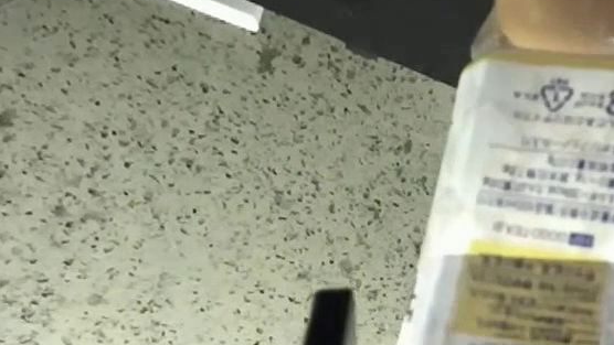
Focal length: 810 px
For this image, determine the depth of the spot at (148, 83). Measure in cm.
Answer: Approximately 42.6 centimetres.
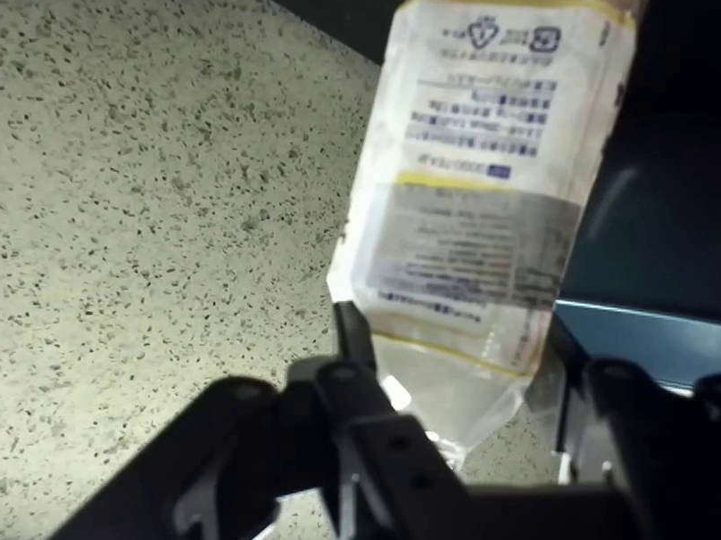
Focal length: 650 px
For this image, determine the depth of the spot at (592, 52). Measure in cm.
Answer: Approximately 14.2 centimetres.
